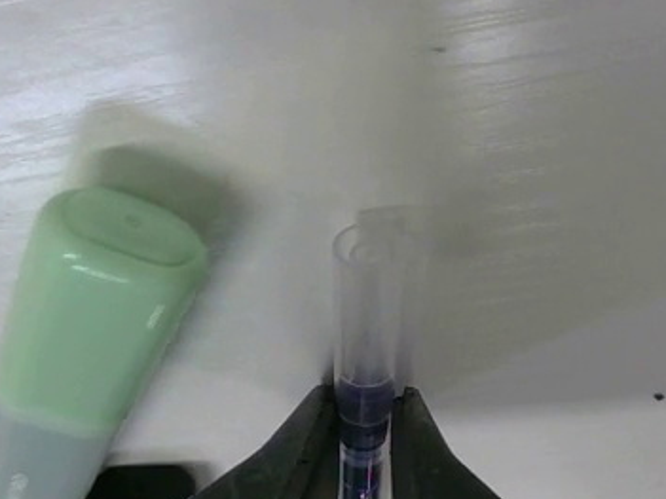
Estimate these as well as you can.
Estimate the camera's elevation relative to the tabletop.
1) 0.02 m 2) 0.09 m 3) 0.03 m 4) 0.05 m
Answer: 2) 0.09 m
